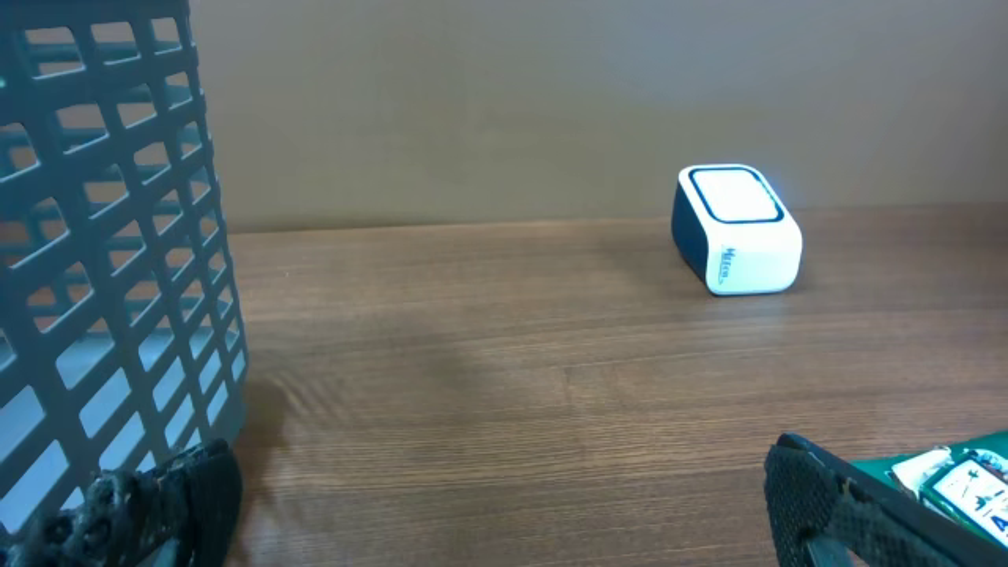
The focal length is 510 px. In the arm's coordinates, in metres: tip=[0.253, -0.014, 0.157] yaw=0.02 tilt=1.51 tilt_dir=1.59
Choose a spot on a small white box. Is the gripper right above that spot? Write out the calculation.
Small white box: at (736, 235)
Where the gripper would land: below the image
Offset right in the image ≈ 0.202 m
Offset up in the image ≈ 0.345 m
Image right, in the arm's axes = (cos(yaw), sin(yaw)) = (cos(0.02), sin(0.02)) = (1.000, 0.020)
Image up, in the arm's axes = (-sin(yaw), cos(yaw)) = (-0.020, 1.000)
Move = offset right · image right + offset up · image up = 0.202 · (1.000, 0.020) + 0.345 · (-0.020, 1.000) = (0.195, 0.349) m
Target = tip + move = (0.253, -0.014) + (0.195, 0.349) = (0.448, 0.335) m
Length of the move = √(0.195² + 0.349²) = 0.400 m
Lined up (within 0.02 m)? 0.400 ≥ 0.02, so no
